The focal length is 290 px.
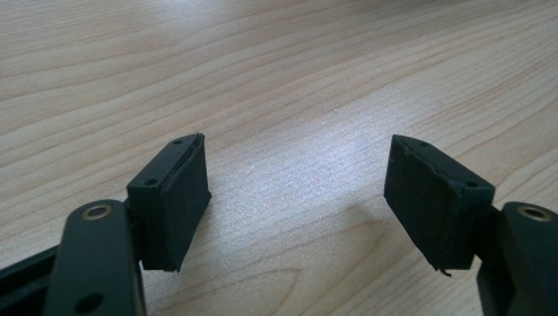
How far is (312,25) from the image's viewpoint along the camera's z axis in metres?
0.162

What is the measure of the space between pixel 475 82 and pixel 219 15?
145mm

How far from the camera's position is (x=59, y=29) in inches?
5.59

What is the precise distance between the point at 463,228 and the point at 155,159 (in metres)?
0.081

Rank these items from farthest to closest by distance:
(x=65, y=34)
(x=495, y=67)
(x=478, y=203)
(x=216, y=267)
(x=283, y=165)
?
(x=495, y=67), (x=65, y=34), (x=283, y=165), (x=216, y=267), (x=478, y=203)

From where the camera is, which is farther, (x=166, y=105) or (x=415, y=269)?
(x=166, y=105)

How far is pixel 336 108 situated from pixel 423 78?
0.181 ft

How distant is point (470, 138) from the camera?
13.5 cm

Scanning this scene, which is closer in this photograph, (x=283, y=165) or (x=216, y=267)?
(x=216, y=267)

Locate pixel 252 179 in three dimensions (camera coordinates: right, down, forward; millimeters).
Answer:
(-11, 9, 114)

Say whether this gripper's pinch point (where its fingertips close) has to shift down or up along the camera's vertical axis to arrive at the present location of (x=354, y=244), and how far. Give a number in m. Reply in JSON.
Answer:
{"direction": "down", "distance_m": 0.030}

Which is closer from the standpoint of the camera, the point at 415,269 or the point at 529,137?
the point at 415,269

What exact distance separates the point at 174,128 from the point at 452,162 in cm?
10.3

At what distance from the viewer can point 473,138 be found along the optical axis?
13.5 centimetres

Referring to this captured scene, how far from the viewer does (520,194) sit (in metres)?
0.123

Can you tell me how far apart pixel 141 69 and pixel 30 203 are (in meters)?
0.071

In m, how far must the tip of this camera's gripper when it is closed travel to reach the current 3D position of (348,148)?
0.026

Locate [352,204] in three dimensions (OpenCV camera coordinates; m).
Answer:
(0.029, 0.018, 0.113)

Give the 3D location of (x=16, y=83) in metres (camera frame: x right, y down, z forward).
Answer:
(-0.115, -0.033, 0.125)

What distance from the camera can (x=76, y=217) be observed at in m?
0.063

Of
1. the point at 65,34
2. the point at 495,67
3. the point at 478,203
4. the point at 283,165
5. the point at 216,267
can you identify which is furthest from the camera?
the point at 495,67

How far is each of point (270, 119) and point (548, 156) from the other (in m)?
0.132

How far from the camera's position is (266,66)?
14.4 centimetres

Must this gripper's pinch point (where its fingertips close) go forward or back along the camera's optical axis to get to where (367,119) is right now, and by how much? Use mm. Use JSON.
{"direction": "forward", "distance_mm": 23}

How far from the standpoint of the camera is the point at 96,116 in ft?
0.396

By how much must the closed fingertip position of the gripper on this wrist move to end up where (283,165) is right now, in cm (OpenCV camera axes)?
(-0.8, 0.1, 0.7)

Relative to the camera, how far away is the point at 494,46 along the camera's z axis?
170mm
